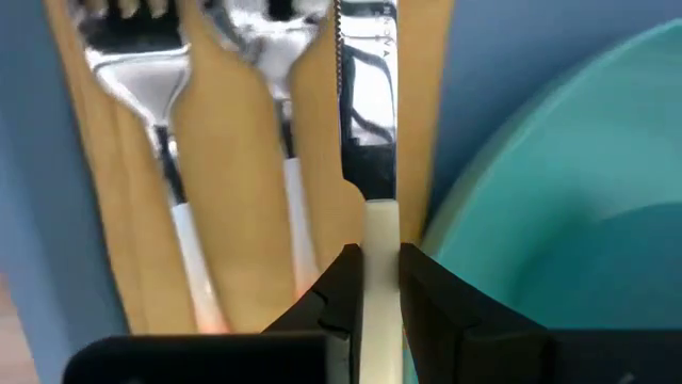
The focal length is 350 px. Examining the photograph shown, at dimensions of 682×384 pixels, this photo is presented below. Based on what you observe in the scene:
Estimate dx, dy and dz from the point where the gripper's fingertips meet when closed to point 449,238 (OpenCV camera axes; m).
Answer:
(0.032, -0.002, 0.028)

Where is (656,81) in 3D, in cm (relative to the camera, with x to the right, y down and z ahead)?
(14.4, -5.3, 15.7)

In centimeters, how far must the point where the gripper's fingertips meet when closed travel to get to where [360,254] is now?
1.3

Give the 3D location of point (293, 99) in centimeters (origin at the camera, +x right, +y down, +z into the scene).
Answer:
(-1.8, -3.4, 12.2)

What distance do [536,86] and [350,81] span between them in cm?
10.8

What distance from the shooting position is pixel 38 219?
0.334 feet

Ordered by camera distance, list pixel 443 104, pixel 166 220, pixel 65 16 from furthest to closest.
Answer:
pixel 443 104
pixel 166 220
pixel 65 16

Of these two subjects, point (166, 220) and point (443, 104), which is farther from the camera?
point (443, 104)

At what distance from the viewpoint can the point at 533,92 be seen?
0.520ft

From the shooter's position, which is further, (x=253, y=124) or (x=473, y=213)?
(x=473, y=213)

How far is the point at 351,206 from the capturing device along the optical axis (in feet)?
0.480

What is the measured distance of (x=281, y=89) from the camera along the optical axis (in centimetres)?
11.9

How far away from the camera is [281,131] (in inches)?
4.93

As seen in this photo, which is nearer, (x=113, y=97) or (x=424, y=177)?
(x=113, y=97)

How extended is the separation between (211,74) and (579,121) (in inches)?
6.35

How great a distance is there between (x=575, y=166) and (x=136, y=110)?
194 millimetres

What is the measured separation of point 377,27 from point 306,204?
0.072 metres

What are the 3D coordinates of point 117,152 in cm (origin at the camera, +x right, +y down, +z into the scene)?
(-7.1, -1.4, 10.7)

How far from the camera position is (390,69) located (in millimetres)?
97

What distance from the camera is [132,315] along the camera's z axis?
131 millimetres

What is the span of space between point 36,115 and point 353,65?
9.0 centimetres

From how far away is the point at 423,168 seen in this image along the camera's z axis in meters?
0.151

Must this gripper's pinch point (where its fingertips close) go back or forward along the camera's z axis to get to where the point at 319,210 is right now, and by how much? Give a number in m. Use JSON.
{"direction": "forward", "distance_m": 0.033}

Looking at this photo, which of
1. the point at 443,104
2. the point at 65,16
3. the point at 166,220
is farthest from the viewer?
the point at 443,104

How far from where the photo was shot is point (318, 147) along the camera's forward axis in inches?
5.20

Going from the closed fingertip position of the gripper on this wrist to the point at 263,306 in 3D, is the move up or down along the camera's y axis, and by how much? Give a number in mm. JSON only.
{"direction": "down", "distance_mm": 30}

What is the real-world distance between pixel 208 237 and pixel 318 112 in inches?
2.46
